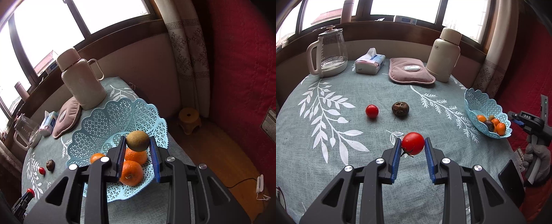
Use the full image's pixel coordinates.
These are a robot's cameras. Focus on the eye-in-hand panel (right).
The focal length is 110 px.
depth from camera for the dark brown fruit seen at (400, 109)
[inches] 9 inches
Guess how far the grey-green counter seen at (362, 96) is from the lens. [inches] 10 inches
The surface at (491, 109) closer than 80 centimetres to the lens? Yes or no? Yes
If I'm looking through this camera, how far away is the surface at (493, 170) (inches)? 7 inches
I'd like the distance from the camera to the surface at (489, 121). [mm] 227 millimetres
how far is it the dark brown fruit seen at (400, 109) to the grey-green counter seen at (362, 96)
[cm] 12 centimetres
